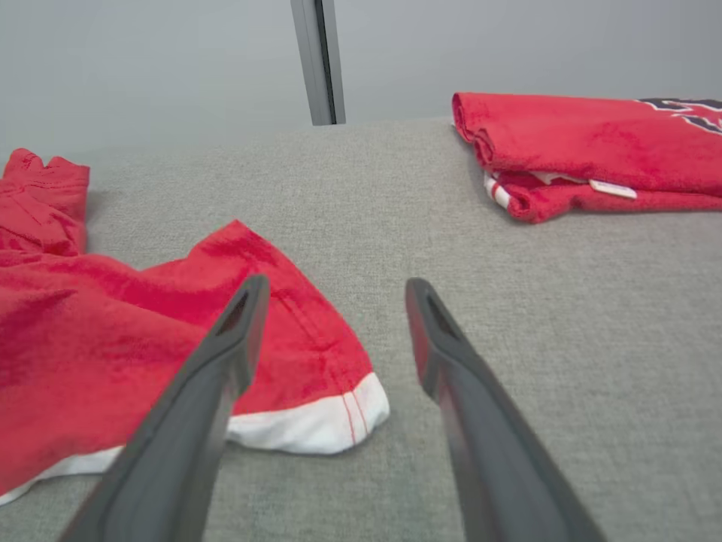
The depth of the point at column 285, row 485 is 13.6 centimetres.
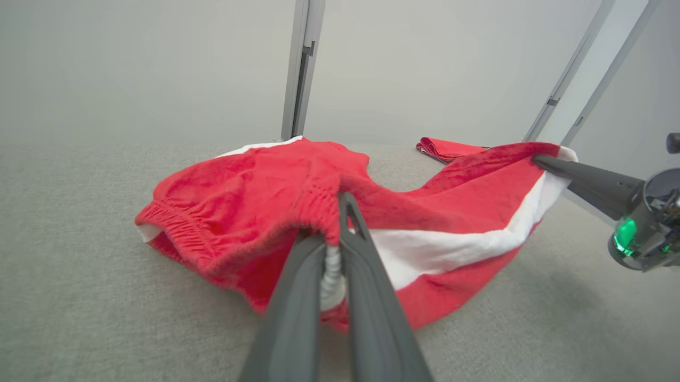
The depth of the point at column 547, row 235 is 33.5 centimetres.
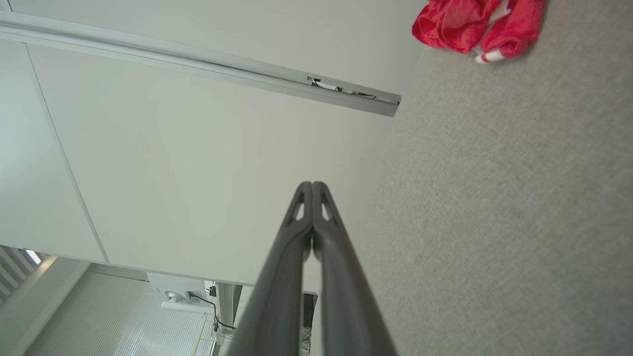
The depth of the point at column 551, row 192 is 13.0 centimetres.
